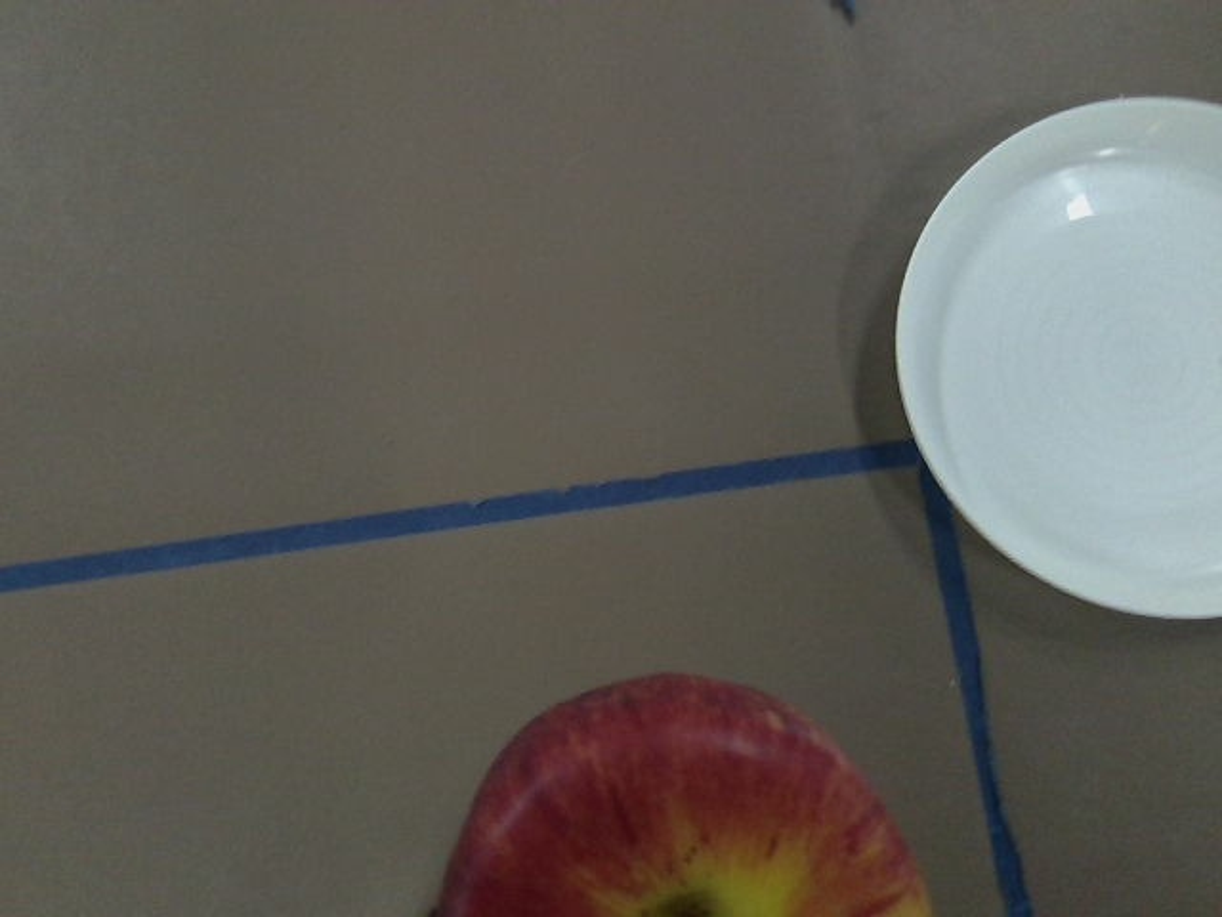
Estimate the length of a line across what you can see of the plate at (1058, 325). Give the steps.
Real size ~ 16.9 cm
Edge pixels: (1058, 113), (1058, 587)
Size in the image = 587 - 113 = 474 px
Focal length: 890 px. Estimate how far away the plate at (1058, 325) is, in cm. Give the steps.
Distance from the camera = focal length * real size / size in the image = 890 * 16.9 / 474 = 31.7 cm
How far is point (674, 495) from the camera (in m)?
0.329
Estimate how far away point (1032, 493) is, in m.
0.314
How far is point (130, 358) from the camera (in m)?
0.341
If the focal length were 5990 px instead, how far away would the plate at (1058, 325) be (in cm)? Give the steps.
Distance from the camera = focal length * real size / size in the image = 5990 * 16.9 / 474 = 213.6 cm
